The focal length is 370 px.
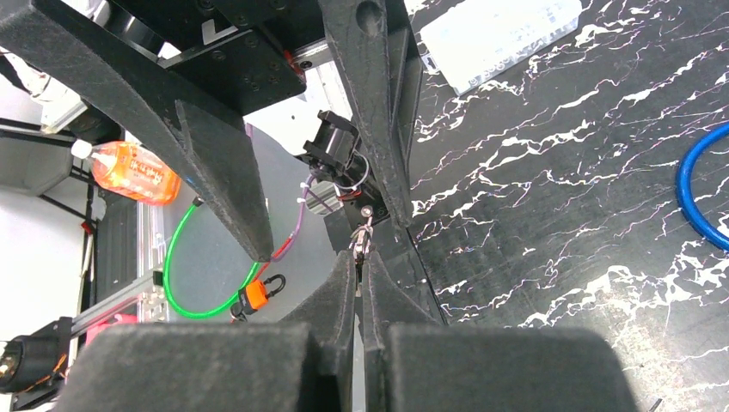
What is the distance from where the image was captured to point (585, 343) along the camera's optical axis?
1.30 inches

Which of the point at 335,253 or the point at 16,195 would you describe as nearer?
the point at 335,253

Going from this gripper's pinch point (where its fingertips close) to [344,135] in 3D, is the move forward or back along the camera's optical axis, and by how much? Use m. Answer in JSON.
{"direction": "forward", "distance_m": 0.359}

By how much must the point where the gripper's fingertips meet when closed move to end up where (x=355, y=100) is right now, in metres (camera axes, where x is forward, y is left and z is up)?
(-0.024, 0.001, 0.056)

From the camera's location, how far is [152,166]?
77.9 cm

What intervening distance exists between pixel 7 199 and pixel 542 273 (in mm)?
2678

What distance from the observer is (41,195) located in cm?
213.7

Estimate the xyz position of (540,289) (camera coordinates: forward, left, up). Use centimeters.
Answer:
(44.9, -21.2, -9.7)

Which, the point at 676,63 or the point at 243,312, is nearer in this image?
the point at 676,63

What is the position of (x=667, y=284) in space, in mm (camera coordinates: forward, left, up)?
(396, -325, -80)

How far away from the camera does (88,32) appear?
0.12 meters

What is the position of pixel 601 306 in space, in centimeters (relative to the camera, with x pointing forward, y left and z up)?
(41.6, -26.6, -10.9)

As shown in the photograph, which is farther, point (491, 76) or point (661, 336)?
point (491, 76)

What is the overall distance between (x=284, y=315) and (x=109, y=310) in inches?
17.50

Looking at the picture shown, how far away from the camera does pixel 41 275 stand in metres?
2.03

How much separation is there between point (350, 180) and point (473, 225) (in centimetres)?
19.5

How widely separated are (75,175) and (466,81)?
235.7 centimetres

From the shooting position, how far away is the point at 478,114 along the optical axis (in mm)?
566

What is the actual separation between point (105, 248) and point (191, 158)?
8.661 ft

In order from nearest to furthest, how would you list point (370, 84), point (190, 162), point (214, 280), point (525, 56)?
point (370, 84)
point (190, 162)
point (525, 56)
point (214, 280)

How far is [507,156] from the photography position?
523 mm

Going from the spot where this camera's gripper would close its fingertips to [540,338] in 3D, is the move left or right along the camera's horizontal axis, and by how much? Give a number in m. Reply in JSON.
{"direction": "right", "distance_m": 0.018}

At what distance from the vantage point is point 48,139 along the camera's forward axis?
1.34 m

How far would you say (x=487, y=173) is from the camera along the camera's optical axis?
0.53 metres

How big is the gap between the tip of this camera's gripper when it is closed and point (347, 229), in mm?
454

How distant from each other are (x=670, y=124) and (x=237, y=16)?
0.52 m

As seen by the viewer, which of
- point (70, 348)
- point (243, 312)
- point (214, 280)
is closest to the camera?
point (243, 312)
